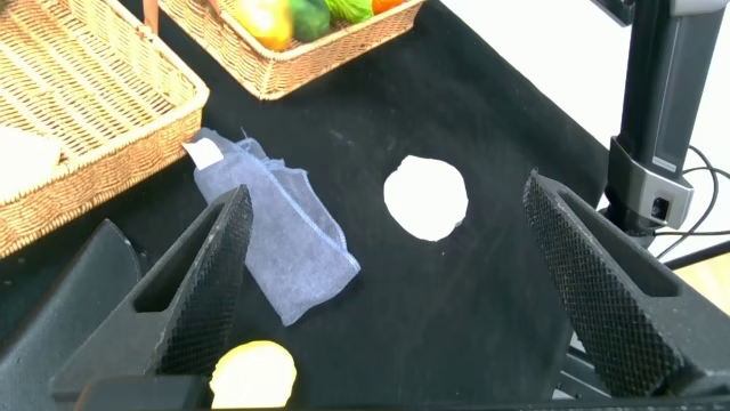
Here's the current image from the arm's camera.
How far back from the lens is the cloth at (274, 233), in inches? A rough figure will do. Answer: The cloth at (274, 233) sits about 14 inches away.
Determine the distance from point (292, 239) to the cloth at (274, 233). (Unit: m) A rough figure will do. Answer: ~0.02 metres
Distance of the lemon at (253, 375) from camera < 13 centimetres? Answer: No.
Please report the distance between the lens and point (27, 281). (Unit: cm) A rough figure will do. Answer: Approximately 27 centimetres.
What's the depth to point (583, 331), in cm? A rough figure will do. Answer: I'd say 9 centimetres.
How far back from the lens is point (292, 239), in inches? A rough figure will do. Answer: It's about 14 inches away.
